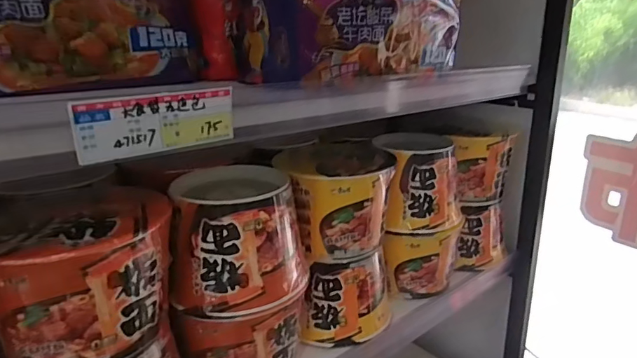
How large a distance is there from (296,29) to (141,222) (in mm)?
208

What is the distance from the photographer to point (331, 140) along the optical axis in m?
0.667

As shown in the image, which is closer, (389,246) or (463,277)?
(389,246)

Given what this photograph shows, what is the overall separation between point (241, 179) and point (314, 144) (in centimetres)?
16.8

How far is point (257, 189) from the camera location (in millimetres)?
486

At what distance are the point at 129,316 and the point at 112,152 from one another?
0.139 metres

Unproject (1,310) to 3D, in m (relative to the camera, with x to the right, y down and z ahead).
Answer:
(-0.222, 0.093, 0.361)

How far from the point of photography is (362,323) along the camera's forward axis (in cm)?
56.2

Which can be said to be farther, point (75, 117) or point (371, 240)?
point (371, 240)

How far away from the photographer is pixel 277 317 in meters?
0.462

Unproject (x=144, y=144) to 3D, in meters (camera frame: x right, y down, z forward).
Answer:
(-0.116, -0.023, 0.331)

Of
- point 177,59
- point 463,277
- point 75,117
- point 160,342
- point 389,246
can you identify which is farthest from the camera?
point 463,277

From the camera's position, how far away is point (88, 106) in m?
0.304

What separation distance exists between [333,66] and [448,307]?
41.5 cm

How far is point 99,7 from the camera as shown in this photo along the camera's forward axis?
43.3 cm

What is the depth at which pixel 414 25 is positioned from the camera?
1.537ft

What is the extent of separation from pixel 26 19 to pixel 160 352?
11.67 inches

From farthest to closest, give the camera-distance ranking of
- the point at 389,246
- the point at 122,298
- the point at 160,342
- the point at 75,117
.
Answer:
the point at 389,246 > the point at 160,342 > the point at 122,298 > the point at 75,117

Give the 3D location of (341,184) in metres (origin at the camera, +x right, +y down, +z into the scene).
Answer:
(0.027, 0.006, 0.488)

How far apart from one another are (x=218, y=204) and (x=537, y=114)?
0.509m

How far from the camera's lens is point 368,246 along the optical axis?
0.534m

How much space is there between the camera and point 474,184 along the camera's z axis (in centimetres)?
66.6

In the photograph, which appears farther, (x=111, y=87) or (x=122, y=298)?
(x=111, y=87)
